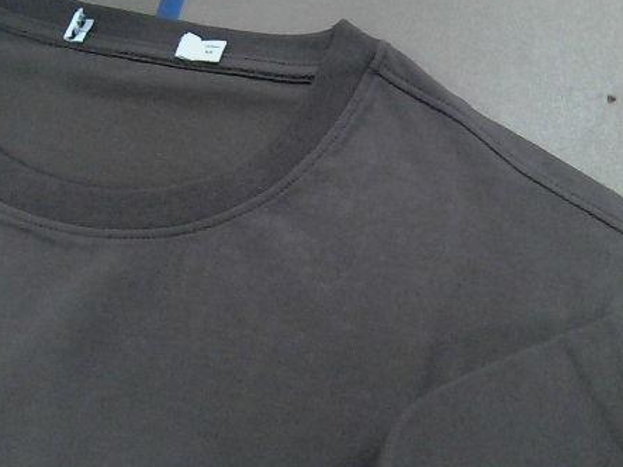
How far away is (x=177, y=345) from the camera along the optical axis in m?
0.226

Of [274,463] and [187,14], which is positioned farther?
[187,14]

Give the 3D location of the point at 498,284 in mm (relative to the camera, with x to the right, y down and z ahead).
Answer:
(67, 19, 237)

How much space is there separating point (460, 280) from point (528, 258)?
0.027 meters

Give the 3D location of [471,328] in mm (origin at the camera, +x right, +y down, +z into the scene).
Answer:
(56, 33, 230)

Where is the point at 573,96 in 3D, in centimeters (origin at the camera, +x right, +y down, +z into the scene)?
(10.5, -5.5, 26.9)

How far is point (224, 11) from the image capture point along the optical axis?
0.925 feet

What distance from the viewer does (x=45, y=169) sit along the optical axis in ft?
0.828

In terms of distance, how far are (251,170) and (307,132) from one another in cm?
2.8

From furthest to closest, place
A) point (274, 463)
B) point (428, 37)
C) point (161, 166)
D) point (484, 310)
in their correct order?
point (428, 37) → point (161, 166) → point (484, 310) → point (274, 463)

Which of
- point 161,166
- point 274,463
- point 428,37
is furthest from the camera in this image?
point 428,37

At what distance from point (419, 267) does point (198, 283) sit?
81 millimetres

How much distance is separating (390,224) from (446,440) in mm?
79

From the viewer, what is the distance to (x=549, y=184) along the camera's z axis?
253 mm

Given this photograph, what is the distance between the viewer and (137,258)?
0.782 feet

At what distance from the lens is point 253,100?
0.265 metres

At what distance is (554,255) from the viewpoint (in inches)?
9.51

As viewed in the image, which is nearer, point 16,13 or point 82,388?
point 82,388

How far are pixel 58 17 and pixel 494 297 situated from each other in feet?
0.702

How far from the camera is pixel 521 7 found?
285 mm

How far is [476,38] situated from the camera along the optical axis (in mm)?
279

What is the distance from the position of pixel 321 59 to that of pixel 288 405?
14.1 cm
